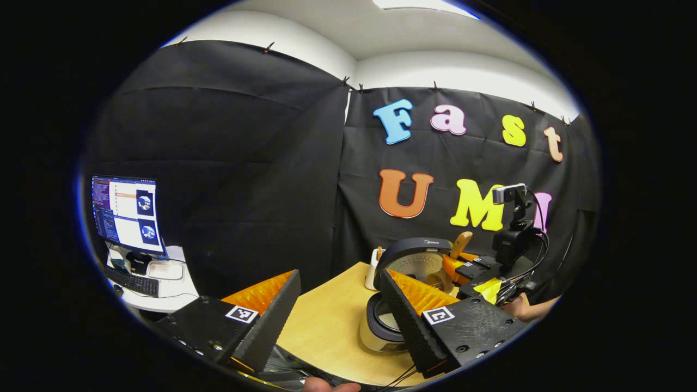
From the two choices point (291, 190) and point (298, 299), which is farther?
point (291, 190)

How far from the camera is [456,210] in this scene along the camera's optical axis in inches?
34.73

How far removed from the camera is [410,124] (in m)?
1.00

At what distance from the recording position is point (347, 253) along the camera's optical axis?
3.923ft

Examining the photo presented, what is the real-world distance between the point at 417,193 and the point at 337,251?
738 millimetres

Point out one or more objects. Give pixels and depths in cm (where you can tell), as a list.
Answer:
- keyboard [134,280]
- wooden spoon [461,243]
- rice cooker [374,332]
- pale wooden table [332,327]: 41.0 cm
- lit monitor [126,214]

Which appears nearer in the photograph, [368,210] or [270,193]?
[270,193]

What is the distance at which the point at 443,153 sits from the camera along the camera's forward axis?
915mm

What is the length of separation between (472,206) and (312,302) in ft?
3.25

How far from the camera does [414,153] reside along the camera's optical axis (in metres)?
1.00

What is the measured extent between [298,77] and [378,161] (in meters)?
0.81

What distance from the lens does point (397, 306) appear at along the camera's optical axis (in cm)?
9.5

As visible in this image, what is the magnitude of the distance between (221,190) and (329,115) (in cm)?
85.2

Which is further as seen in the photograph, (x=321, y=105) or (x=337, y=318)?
(x=321, y=105)

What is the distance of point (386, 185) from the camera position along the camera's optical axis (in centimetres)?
108.2

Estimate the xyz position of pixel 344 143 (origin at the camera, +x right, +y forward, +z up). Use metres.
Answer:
(-0.022, 1.192, 0.447)

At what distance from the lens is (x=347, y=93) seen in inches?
44.44

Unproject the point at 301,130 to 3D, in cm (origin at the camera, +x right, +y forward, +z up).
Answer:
(-26.7, 91.4, 44.7)
